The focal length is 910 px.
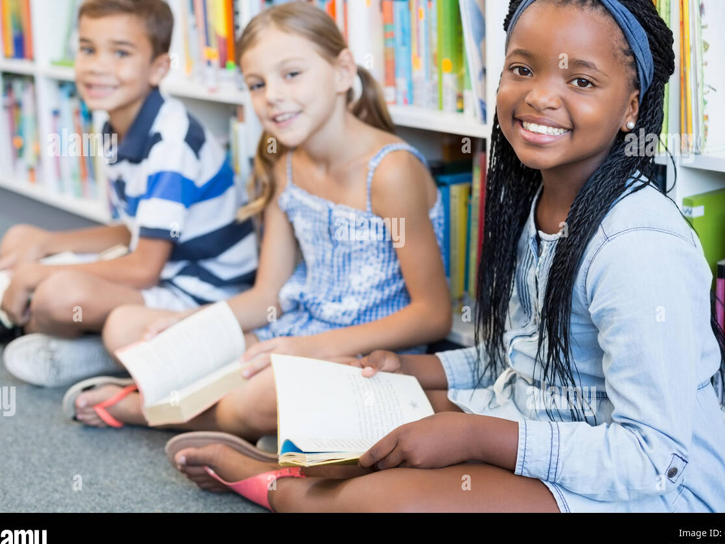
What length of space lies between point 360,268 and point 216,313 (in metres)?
0.23

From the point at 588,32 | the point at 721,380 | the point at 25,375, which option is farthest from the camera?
the point at 25,375

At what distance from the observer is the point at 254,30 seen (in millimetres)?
1371

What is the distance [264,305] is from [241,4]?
616mm

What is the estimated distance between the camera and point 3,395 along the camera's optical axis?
1594mm

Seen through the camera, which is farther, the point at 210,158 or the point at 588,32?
the point at 210,158

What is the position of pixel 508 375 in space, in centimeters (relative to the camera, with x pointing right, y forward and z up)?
(17, 107, -12)

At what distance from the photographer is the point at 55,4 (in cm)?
234

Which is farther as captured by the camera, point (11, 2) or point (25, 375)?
point (11, 2)

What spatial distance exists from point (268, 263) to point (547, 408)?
0.64m

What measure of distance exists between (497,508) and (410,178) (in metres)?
0.56

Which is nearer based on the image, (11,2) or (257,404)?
(257,404)

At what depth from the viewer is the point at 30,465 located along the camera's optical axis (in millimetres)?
1339

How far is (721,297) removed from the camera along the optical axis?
1.14 meters

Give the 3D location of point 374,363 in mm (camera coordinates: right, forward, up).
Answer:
(15, 1148, -115)

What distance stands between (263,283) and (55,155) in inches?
46.6

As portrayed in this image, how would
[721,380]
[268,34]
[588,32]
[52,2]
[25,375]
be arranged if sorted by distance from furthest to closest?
1. [52,2]
2. [25,375]
3. [268,34]
4. [721,380]
5. [588,32]

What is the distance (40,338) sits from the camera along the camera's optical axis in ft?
5.30

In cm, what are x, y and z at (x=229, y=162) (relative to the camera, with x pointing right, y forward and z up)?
(-27, 183, 22)

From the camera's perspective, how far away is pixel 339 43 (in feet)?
4.49

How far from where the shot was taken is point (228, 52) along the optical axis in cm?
183

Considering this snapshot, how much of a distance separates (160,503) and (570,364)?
23.6 inches

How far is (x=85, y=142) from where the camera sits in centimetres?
236
